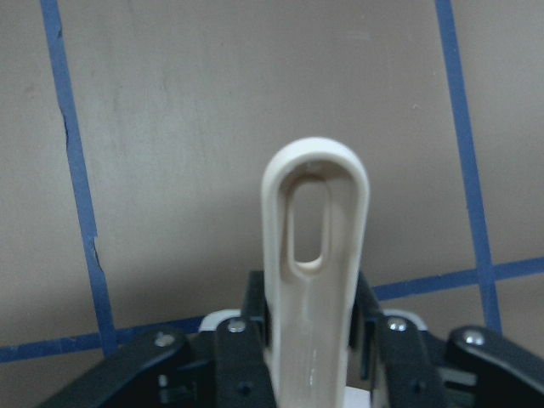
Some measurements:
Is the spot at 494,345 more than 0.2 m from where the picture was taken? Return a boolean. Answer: false
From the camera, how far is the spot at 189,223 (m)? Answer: 0.248
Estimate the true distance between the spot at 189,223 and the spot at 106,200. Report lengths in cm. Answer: 5.5
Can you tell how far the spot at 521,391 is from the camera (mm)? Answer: 93
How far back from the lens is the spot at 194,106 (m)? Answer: 0.252
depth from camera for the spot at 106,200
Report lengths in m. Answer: 0.250
